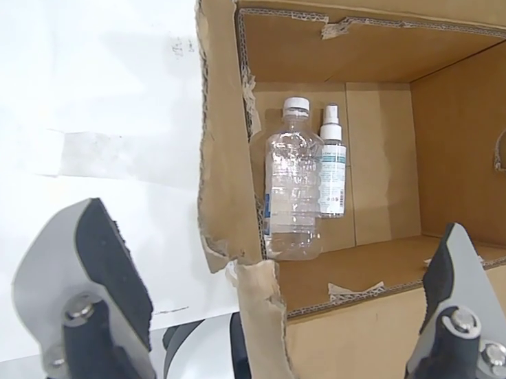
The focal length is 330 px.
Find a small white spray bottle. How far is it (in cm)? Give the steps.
Position in the image: (331, 167)
Opposite edges: (332, 217), (333, 104)
Size in the image = √((333 − 332)² + (217 − 104)²) = 113 px
Real size ≈ 13.9 cm
Depth = focal length × real size / size in the image = 330 × 13.9 / 113 = 40.6 cm
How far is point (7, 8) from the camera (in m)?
0.305
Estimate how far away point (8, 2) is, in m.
0.305
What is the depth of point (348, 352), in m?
0.262
